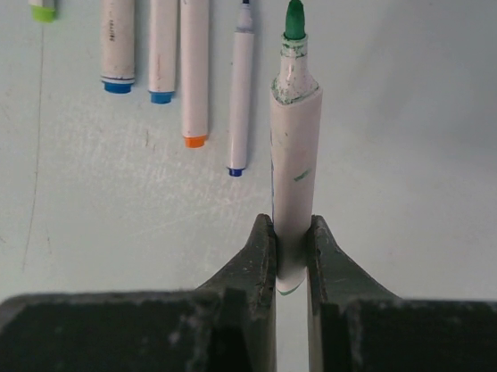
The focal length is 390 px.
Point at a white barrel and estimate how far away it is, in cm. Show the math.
Location: (111, 74)
Edges: (101, 28), (134, 28)
Span in the image = 134 − 101 = 33 px
Real span ≈ 1.5 cm
Depth = focal length × real span ÷ span in the image = 390 × 1.5 ÷ 33 = 17.7 cm
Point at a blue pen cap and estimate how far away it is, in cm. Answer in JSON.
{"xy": [159, 96], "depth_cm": 19.2}
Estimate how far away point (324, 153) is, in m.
0.195
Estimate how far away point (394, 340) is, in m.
0.033
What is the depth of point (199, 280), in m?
0.241
